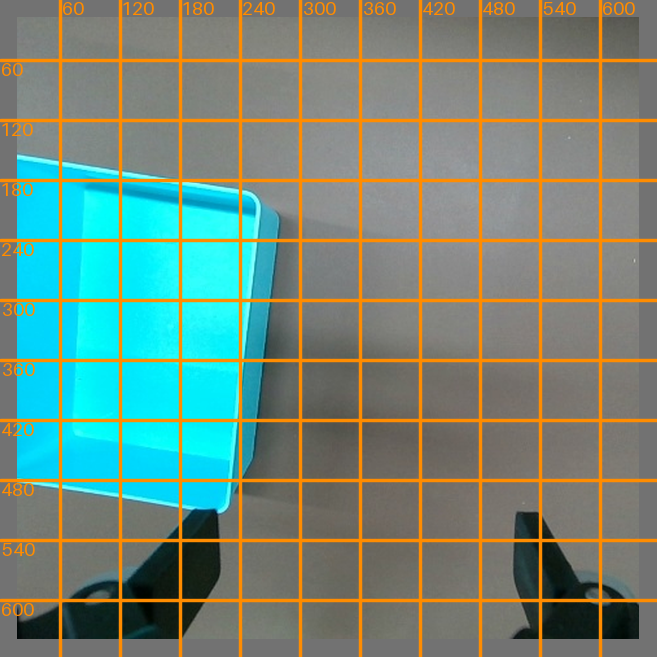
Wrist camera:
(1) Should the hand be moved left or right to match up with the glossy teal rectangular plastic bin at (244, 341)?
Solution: left
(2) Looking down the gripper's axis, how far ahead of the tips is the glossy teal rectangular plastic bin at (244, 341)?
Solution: 30.8 cm
